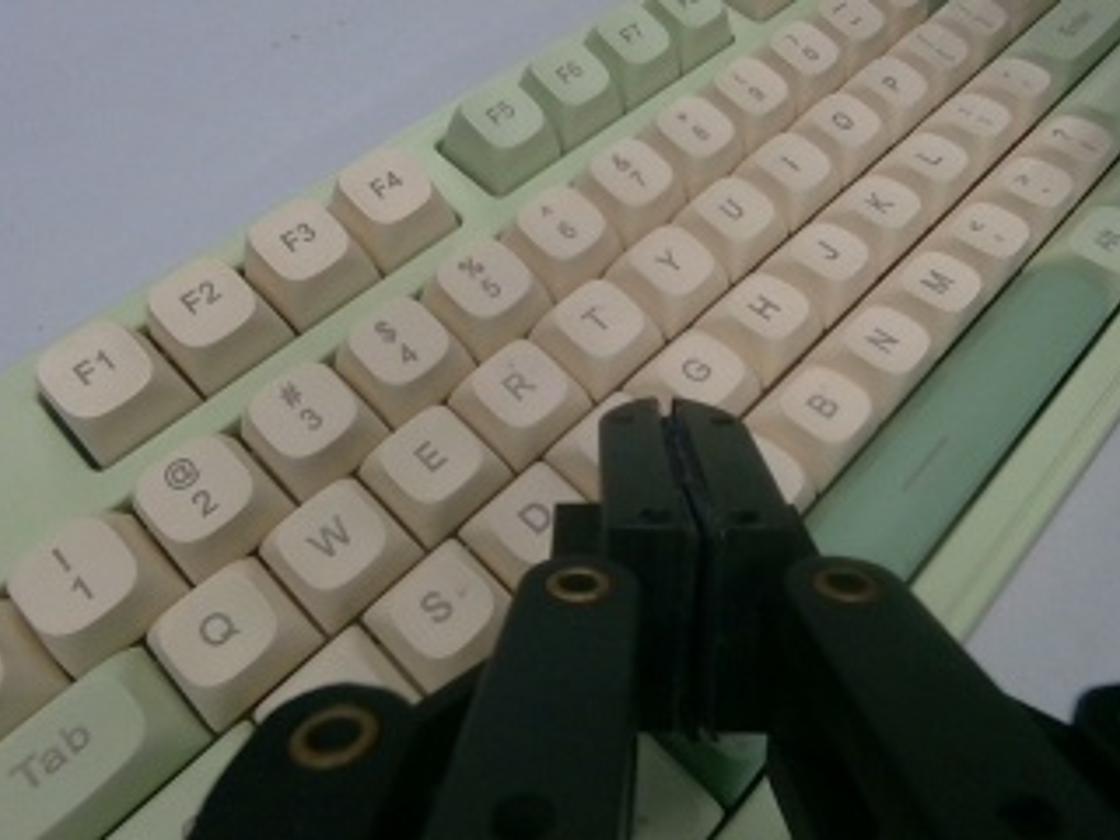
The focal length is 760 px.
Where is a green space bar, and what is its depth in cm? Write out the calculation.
Location: (897, 498)
Opposite edges: (926, 385), (1006, 453)
Size in pixels = √((1006 − 926)² + (453 − 385)²) = 105 px
Real size ≈ 1.7 cm
Distance from the camera = focal length × real size ÷ size in pixels = 760 × 1.7 ÷ 105 = 12.3 cm
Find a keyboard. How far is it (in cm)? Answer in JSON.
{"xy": [845, 218], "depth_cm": 15.1}
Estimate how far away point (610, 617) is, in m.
0.066
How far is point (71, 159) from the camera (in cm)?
19.6
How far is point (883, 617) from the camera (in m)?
0.065
